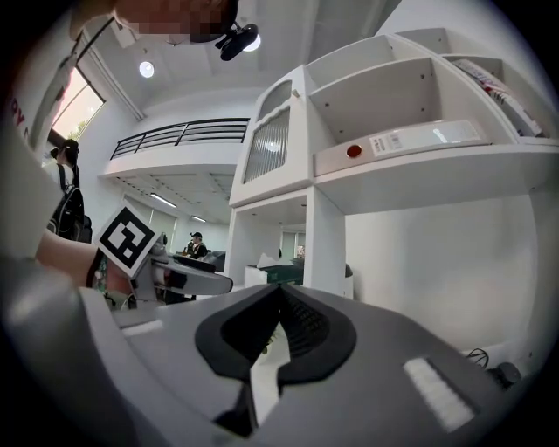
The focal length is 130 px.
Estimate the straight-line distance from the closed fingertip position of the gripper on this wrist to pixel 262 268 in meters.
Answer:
0.209

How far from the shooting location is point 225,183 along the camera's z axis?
9.747 ft

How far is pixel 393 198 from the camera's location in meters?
0.243

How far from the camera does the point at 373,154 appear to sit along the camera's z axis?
0.563 ft

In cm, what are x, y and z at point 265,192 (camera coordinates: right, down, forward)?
(-3.5, -6.6, 30.2)

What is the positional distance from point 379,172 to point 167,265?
0.324m

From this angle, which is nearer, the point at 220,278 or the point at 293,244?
the point at 220,278

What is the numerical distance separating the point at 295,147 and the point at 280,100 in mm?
310

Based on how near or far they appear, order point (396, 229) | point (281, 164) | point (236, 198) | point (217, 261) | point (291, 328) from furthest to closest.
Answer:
point (217, 261), point (396, 229), point (236, 198), point (281, 164), point (291, 328)

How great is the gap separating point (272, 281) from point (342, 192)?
0.802ft

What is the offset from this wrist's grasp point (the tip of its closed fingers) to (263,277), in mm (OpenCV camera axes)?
(-32, 71, 167)

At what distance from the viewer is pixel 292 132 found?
29.1 cm

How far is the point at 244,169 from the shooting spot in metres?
0.412

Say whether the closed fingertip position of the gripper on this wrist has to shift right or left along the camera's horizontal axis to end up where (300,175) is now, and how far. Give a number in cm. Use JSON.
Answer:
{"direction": "right", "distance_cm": 4.3}

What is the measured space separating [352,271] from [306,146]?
3.996 ft

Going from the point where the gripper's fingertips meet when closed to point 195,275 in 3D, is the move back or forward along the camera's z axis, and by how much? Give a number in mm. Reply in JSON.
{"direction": "forward", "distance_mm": 34}

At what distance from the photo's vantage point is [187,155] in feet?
6.387

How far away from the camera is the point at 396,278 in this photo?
2.069ft

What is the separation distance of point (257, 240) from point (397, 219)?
0.866m

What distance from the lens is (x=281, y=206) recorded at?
32.4cm

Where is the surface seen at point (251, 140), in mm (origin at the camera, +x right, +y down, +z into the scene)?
(-112, -301, 442)

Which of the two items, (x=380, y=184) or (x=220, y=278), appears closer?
(x=220, y=278)

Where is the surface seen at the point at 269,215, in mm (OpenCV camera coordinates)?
(-37, -17, 417)

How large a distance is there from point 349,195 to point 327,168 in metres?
0.087

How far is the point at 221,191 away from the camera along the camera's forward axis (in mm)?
3255

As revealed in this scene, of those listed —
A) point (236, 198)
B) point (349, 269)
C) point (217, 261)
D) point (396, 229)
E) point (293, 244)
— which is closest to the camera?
point (236, 198)
